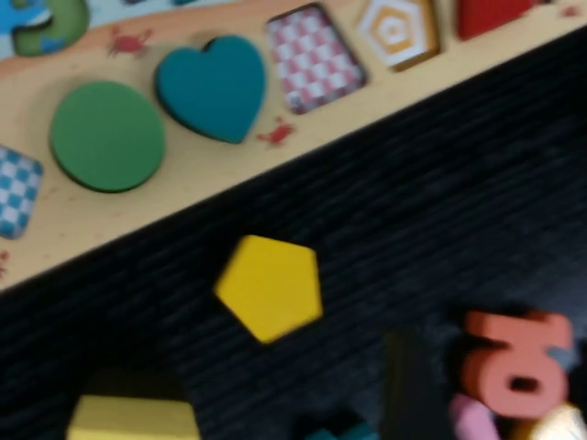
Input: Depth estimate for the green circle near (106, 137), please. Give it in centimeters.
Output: 17.3 cm.
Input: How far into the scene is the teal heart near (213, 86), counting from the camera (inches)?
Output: 7.3 in.
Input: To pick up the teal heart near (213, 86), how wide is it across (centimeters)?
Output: 3.5 cm.
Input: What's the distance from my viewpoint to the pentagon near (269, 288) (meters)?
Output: 0.185 m.
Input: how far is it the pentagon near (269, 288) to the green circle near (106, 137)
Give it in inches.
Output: 2.8 in.
